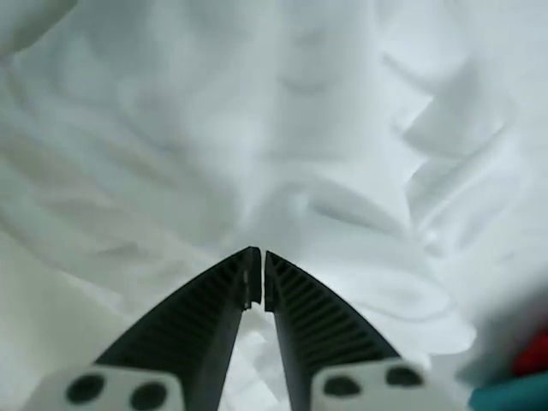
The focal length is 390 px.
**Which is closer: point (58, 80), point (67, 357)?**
Of point (58, 80) and point (67, 357), nearest the camera position is point (58, 80).

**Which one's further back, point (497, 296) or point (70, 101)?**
Of point (497, 296) and point (70, 101), the more distant from the viewpoint is point (497, 296).

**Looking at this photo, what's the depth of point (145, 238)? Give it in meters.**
Relative to the camera, point (145, 238) sits at a depth of 0.168 metres.

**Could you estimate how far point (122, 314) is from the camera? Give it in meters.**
In camera coordinates, point (122, 314) has a depth of 0.190 metres.

